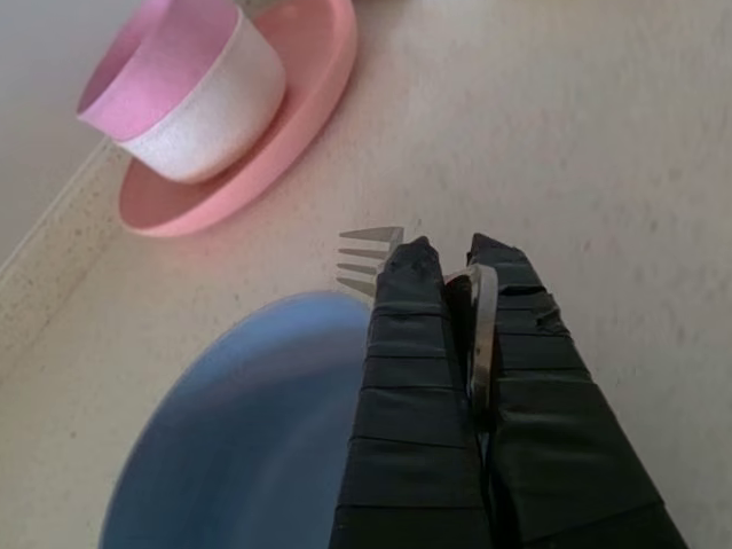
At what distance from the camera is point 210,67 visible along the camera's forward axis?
0.405 m

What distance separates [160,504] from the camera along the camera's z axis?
0.236m

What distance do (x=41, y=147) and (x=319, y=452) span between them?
0.378 m

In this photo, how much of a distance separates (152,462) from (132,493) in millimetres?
12

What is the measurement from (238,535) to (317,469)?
1.35 inches

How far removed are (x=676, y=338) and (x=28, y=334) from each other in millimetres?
436

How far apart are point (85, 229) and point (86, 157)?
5.8 cm

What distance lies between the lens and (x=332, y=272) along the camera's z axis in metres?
0.339

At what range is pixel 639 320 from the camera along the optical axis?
22.9 cm

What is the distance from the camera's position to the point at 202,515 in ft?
0.811

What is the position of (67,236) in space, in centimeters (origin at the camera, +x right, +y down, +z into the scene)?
(-20.9, -2.6, 52.7)

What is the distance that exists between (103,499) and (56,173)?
27.9 centimetres

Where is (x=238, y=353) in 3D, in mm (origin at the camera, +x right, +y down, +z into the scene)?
(-44, 27, 255)

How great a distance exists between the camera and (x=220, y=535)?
24.9cm

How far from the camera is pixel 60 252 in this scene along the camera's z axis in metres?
0.524

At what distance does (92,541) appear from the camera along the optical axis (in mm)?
335

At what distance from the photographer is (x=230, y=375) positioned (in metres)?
0.257

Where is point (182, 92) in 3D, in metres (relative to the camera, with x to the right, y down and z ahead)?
(-0.098, -0.096, 0.403)
